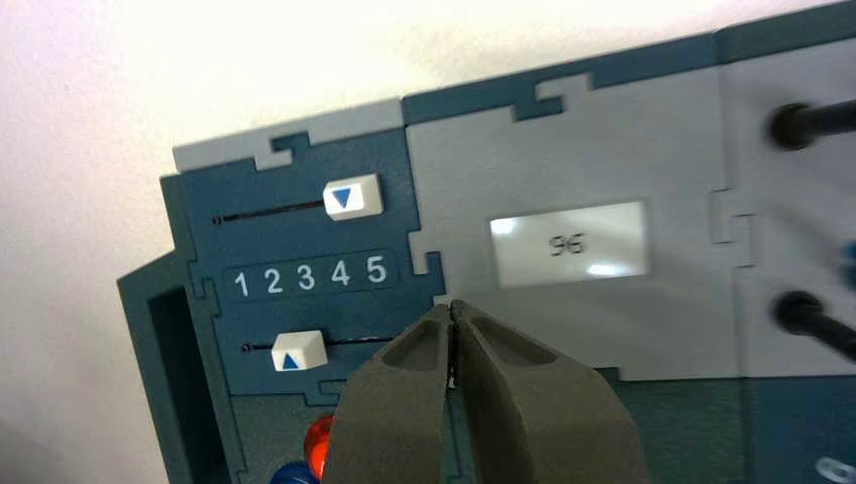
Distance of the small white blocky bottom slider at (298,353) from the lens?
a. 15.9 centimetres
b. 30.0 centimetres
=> a.
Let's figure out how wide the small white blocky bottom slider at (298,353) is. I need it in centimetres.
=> 2.0 centimetres
